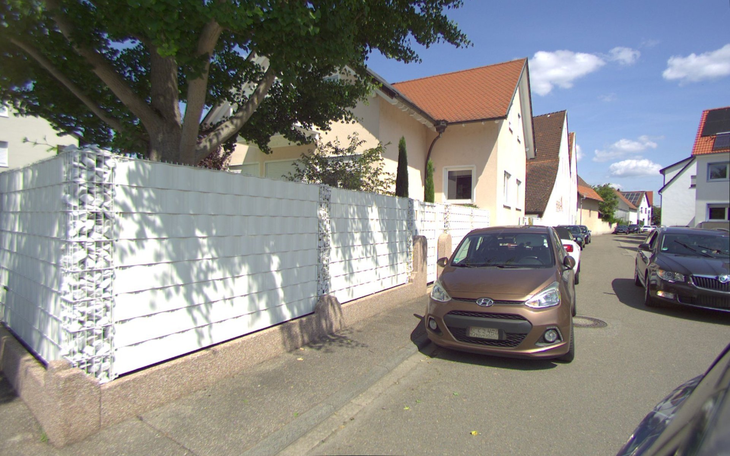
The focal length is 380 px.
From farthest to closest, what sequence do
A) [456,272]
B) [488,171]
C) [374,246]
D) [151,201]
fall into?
1. [488,171]
2. [374,246]
3. [456,272]
4. [151,201]

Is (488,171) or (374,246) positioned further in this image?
(488,171)

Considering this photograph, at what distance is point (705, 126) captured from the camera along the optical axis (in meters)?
29.0

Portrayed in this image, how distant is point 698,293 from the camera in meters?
6.08

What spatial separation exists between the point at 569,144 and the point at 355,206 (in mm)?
34206

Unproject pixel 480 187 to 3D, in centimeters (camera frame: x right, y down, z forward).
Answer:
(451, -131, 1412)

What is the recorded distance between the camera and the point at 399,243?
281 inches

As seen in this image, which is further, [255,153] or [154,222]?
[255,153]

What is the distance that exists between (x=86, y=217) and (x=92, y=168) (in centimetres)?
34

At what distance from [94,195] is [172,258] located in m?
0.79

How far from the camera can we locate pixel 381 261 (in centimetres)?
655

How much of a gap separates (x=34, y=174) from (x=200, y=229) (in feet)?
88.1

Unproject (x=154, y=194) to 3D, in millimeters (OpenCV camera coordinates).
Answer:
(-1697, -232, 3113)

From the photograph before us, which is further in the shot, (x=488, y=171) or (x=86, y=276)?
(x=488, y=171)

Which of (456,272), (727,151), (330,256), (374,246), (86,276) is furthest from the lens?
(727,151)

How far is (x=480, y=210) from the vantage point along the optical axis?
12.5 m

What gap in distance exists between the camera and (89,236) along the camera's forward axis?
2.71 meters

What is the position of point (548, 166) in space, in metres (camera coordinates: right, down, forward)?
(14.21, -4.18, 28.56)

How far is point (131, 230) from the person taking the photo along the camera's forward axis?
2.96 meters

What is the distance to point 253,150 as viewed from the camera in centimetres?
1459

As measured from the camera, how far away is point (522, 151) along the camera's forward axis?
18.6 meters

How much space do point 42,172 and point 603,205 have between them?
6741cm

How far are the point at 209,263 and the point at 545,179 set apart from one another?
27.9 metres
